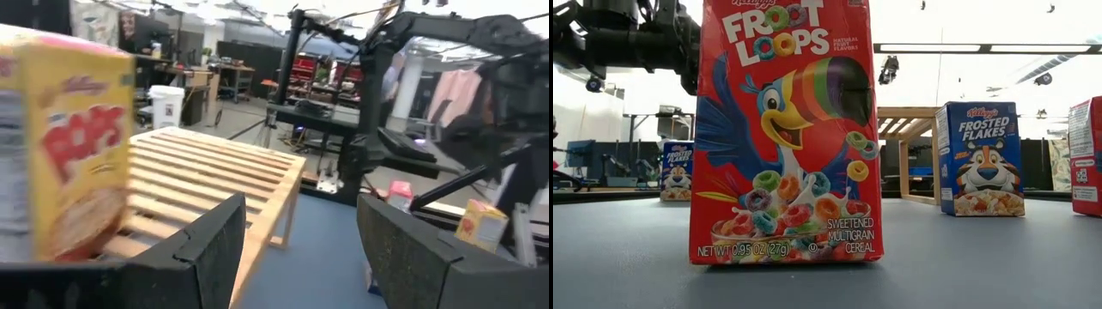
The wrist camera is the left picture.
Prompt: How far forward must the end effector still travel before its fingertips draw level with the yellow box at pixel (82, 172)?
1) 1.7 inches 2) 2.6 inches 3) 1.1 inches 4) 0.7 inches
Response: 1)

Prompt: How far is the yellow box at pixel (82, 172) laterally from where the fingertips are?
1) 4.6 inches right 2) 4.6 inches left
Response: 2)

